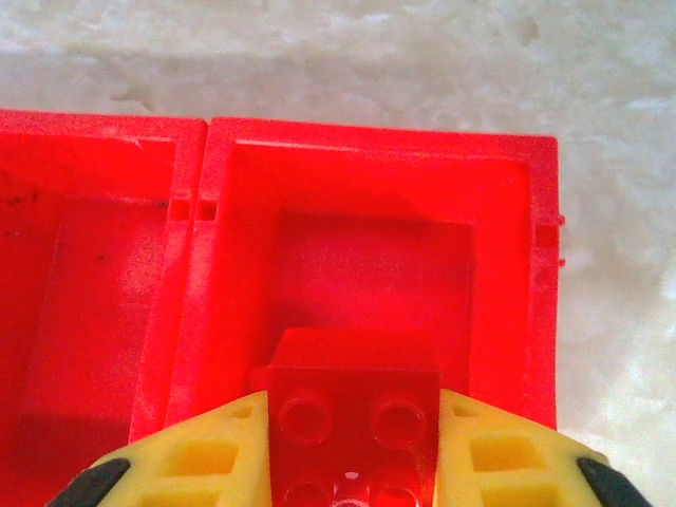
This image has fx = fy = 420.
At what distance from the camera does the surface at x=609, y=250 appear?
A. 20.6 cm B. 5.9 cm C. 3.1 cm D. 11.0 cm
A

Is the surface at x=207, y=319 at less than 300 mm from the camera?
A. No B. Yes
B

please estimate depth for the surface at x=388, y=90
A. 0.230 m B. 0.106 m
A

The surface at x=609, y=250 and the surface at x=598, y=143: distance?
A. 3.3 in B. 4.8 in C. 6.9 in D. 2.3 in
D

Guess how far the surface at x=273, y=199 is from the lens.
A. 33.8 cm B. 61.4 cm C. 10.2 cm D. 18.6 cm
D

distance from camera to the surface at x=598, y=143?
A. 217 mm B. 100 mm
A

